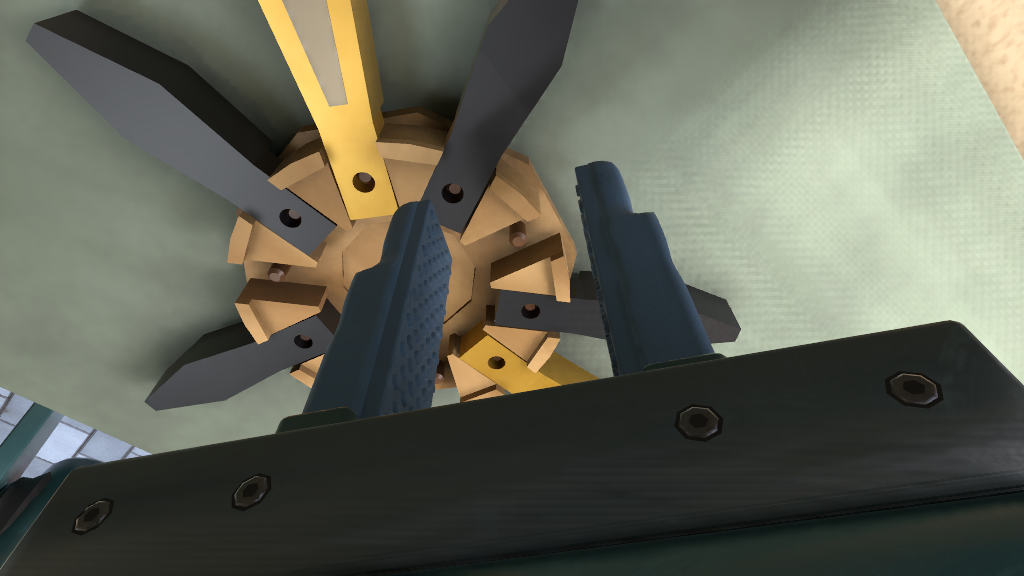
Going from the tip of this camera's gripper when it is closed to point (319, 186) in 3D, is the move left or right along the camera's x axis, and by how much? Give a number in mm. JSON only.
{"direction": "left", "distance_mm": 58}

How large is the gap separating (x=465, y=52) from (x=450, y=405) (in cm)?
13.1

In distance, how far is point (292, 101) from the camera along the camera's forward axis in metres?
0.18

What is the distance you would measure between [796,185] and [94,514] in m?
0.20

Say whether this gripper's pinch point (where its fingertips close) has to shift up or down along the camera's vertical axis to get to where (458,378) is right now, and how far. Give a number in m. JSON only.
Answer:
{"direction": "down", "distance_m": 0.055}

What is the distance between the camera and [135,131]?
0.16 m

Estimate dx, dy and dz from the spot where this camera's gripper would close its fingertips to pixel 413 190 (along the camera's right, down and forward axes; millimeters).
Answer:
(-30, -11, 24)

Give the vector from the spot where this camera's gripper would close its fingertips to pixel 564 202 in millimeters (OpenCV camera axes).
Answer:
(19, -10, 47)

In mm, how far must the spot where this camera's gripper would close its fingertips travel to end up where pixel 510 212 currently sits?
29

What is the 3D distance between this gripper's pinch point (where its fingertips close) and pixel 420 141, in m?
0.04

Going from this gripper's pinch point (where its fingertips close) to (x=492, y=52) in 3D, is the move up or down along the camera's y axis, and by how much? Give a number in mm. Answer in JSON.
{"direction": "up", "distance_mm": 43}

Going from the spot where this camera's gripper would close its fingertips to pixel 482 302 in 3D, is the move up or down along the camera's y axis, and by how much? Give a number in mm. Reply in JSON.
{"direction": "down", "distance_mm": 25}

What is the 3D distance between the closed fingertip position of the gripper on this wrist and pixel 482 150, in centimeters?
2.8

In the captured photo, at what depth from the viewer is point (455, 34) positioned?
6.54 inches

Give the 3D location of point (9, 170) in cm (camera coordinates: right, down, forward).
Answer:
(-16.8, -3.9, 19.0)

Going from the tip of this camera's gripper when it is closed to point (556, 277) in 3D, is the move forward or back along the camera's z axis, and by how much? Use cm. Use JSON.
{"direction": "forward", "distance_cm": 4.0}

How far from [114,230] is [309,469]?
0.614 feet

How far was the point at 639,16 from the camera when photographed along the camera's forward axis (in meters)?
0.16

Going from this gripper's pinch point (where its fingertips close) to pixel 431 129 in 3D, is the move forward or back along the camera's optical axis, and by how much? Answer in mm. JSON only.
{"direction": "forward", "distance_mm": 24}

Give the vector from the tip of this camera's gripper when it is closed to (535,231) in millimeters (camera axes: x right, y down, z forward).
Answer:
(9, 0, 47)
